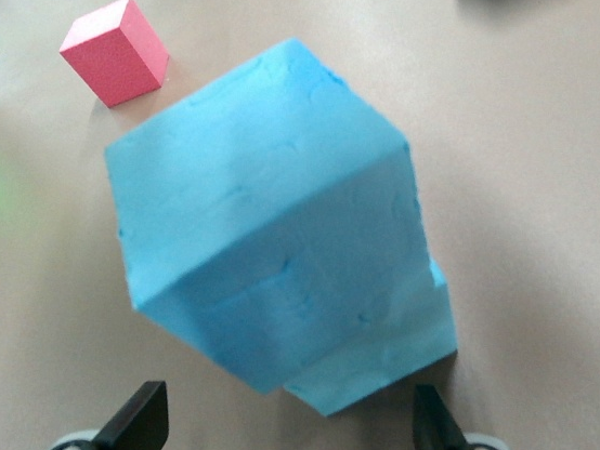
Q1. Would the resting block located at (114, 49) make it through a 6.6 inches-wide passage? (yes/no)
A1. Yes.

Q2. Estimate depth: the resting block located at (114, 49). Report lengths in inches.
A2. About 13.8 inches.

